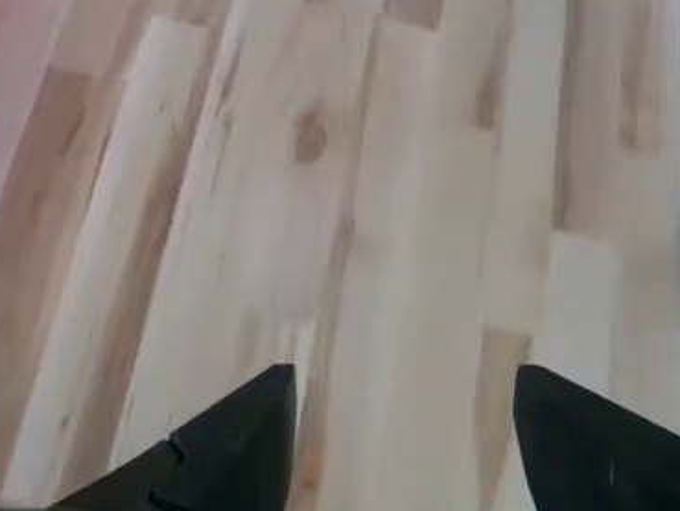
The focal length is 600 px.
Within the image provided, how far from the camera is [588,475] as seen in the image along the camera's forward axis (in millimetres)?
77

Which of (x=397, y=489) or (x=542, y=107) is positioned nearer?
(x=397, y=489)

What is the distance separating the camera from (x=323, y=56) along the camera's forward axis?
380 mm

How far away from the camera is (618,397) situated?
1.124 ft

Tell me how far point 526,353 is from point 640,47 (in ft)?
0.81

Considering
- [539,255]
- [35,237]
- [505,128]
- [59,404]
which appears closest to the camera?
[59,404]

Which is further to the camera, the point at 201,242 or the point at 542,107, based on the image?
the point at 542,107

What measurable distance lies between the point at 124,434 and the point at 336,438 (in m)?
0.11

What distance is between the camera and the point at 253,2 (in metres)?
0.39

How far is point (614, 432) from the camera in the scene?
0.247 ft

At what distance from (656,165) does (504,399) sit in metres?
0.20

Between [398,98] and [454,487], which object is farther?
[398,98]

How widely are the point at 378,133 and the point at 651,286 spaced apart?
19.7cm

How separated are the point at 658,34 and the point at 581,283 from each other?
20.9 centimetres

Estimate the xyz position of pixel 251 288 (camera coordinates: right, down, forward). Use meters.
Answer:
(-0.048, 0.018, 0.328)

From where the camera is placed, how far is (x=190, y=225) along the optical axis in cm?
33.3

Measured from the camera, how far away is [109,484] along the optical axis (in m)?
0.06

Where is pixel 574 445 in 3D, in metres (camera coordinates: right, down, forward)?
(0.033, 0.026, 0.080)

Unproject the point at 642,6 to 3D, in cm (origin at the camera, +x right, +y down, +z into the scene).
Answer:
(22.3, -18.3, 43.9)

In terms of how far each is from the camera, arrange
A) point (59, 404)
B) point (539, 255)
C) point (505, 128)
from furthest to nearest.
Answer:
point (505, 128) → point (539, 255) → point (59, 404)

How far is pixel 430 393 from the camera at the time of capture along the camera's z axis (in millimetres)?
325

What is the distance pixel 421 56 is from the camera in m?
0.39

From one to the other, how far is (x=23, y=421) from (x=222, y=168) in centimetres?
16.6
